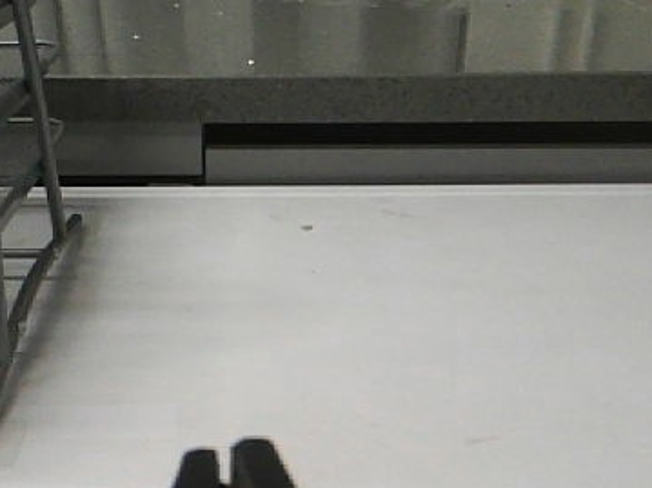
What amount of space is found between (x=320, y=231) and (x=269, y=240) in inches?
1.62

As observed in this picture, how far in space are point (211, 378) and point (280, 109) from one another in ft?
1.00

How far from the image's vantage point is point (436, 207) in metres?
0.72

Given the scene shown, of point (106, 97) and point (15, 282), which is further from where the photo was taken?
point (106, 97)

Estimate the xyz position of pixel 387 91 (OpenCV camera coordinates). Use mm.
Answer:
(48, -121, 728)

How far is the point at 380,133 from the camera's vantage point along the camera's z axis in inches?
29.66

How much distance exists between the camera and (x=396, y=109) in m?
0.73

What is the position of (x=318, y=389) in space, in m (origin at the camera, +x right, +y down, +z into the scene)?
(-0.004, 0.078, 0.483)

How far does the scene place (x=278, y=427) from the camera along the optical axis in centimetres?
44.9

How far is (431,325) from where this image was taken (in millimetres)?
551

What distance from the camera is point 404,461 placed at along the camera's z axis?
430mm

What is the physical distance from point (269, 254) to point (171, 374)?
0.16 m

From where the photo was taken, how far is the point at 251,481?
0.324ft

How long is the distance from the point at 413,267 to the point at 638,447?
0.691 ft

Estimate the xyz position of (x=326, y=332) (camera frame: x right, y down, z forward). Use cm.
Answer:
(0.0, 5.3, 53.9)

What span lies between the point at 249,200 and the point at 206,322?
0.20m

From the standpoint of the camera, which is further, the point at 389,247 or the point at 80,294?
the point at 389,247

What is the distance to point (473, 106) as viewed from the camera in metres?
0.74

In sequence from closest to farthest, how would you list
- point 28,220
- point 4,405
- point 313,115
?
point 4,405
point 28,220
point 313,115

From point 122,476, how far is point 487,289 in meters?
0.29

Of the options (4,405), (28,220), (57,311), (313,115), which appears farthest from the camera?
(313,115)

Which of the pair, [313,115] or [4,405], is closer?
[4,405]

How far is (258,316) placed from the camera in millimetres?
554
